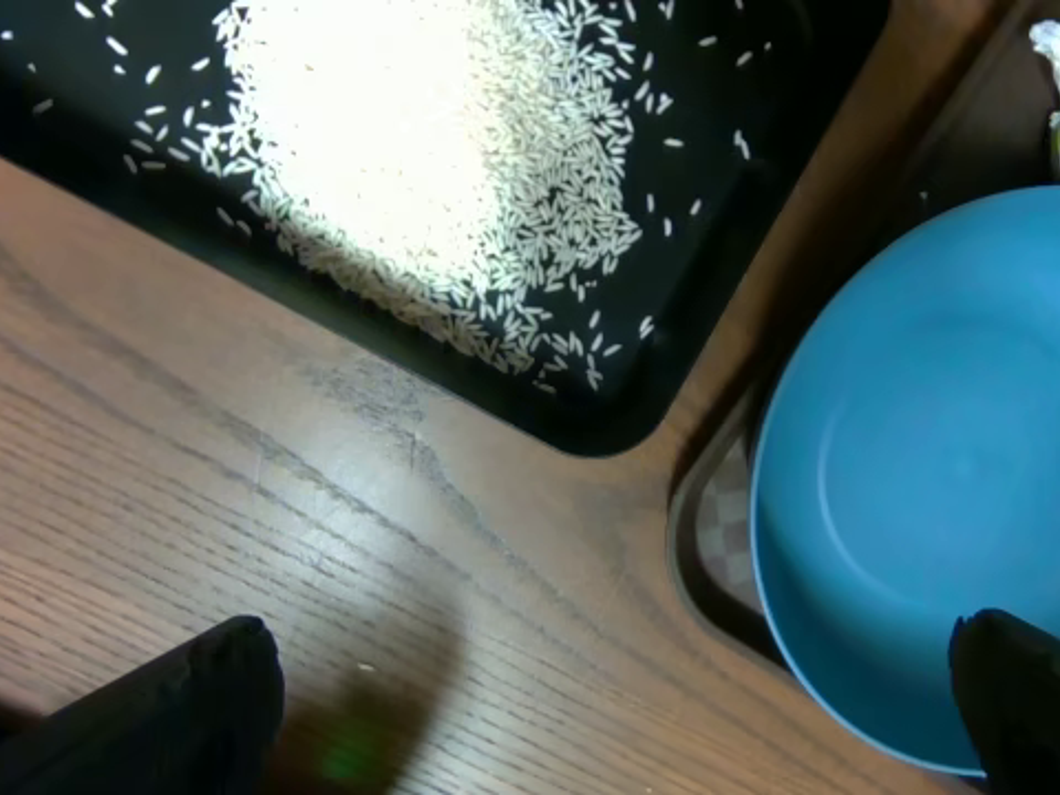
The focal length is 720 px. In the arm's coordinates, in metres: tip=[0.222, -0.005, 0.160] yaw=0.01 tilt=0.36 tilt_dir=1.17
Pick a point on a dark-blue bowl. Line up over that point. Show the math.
Dark-blue bowl: pixel (1034, 444)
Where the gripper would land: (544, 451)
Gap right in the image ~ 0.195 m
Gap up in the image ~ -0.007 m
Image right, in the arm's axes = (cos(yaw), sin(yaw)) = (cos(0.01), sin(0.01)) = (1.000, 0.010)
Image up, in the arm's axes = (-sin(yaw), cos(yaw)) = (-0.010, 1.000)
Move = gap right * image right + gap up * image up = 0.195 * (1.000, 0.010) + (-0.007) * (-0.010, 1.000) = (0.195, -0.005) m
New position = tip + move = (0.222, -0.005) + (0.195, -0.005) = (0.417, -0.010) m
Distance to move = sqrt(0.195**2 + (-0.005)**2) = 0.195 m
Lined up before the move (within 0.02 m)? 0.195 >= 0.02, so no
